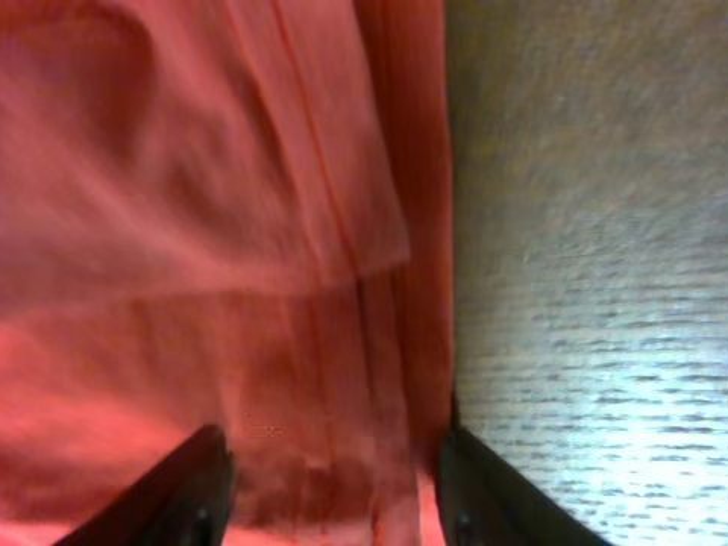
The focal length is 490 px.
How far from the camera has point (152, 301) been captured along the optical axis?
0.322 feet

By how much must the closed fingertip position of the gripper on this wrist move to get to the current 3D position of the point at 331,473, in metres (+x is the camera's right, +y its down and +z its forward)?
(-0.001, 0.008, 0.009)

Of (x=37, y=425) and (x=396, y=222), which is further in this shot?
(x=37, y=425)

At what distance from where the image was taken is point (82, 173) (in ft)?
0.29

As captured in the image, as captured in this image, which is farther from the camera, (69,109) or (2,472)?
(2,472)

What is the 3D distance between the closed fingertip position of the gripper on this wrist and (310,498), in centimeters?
1.9

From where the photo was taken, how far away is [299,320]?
9.4cm

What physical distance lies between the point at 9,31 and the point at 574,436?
12.6cm

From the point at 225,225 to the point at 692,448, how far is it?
0.09 metres

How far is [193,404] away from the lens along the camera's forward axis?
10.5cm

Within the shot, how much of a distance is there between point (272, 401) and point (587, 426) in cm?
6.1

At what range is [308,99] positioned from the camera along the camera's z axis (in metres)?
0.08

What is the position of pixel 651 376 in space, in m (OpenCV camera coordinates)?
(0.050, 0.018, 0.088)

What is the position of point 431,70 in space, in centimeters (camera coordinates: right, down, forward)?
(1.0, -3.2, 7.7)

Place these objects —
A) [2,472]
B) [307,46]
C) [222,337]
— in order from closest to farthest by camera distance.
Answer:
[307,46] → [222,337] → [2,472]

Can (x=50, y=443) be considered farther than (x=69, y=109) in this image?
Yes

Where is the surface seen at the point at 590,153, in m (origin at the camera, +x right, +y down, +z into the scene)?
(0.035, -0.019, 0.079)

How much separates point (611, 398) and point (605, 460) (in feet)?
0.04

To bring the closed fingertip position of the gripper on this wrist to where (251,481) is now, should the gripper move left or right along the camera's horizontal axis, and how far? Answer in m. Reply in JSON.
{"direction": "left", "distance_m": 0.019}

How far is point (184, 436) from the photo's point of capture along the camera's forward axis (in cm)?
10.8

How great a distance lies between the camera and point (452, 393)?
0.312 ft

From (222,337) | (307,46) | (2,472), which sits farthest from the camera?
(2,472)

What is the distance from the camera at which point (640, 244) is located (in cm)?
8.2

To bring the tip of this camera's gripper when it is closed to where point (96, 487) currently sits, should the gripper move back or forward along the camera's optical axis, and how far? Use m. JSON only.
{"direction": "forward", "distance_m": 0.022}

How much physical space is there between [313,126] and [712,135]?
0.06 meters

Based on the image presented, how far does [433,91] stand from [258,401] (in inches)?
2.69

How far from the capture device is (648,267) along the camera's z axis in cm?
8.3
